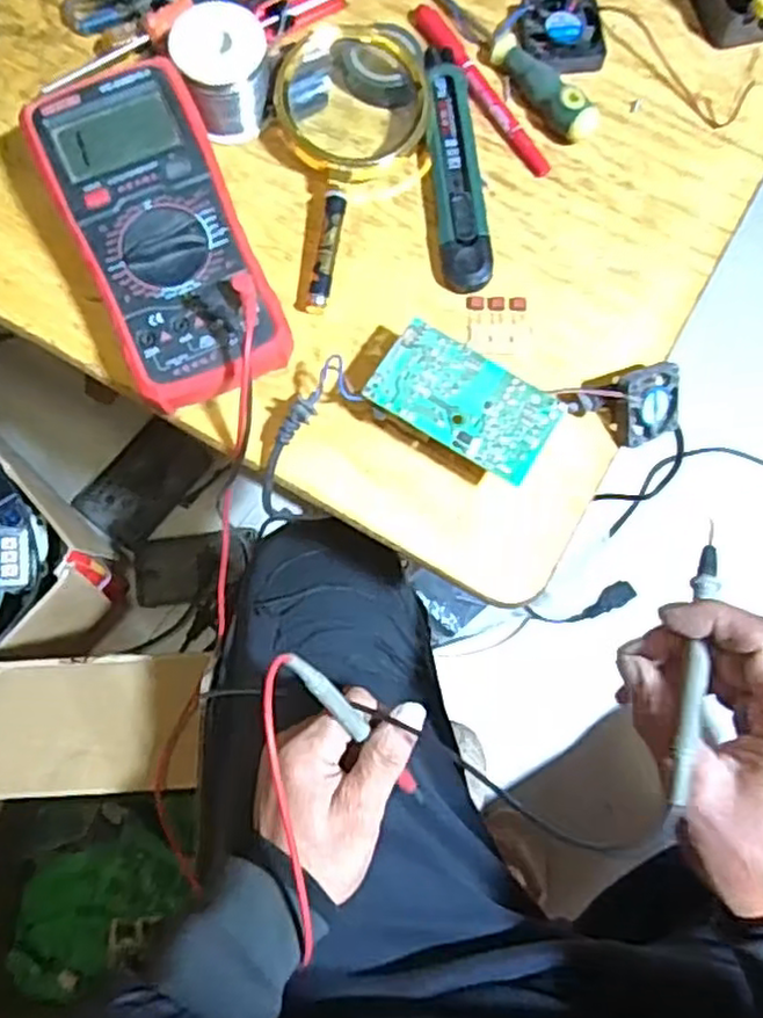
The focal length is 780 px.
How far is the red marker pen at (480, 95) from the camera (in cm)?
48.2
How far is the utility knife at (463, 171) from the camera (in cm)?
46.4
